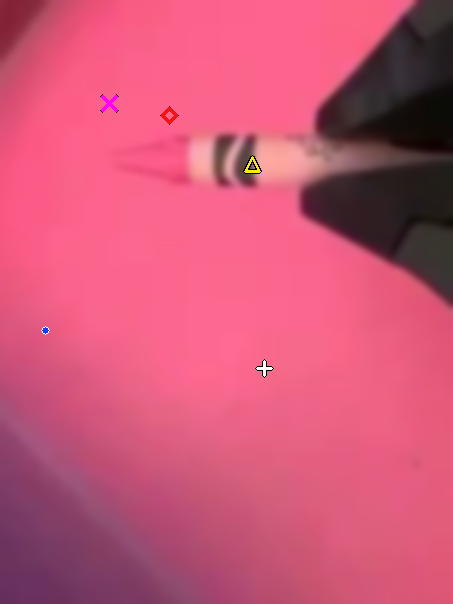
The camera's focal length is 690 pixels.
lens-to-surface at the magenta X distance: 15.6 cm
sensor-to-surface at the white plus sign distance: 15.0 cm
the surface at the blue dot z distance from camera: 16.5 cm
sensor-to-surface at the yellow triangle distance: 10.4 cm
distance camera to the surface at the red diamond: 15.2 cm
